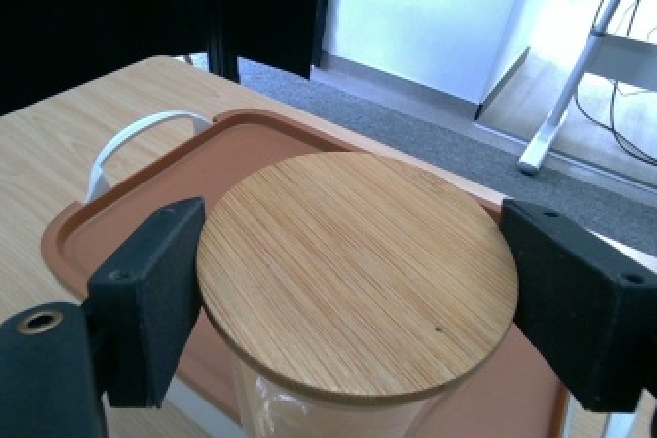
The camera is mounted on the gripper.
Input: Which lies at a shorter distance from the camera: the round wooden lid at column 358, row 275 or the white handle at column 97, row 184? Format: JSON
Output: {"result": "round wooden lid"}
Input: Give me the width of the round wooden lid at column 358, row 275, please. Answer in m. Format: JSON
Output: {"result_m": 0.055}
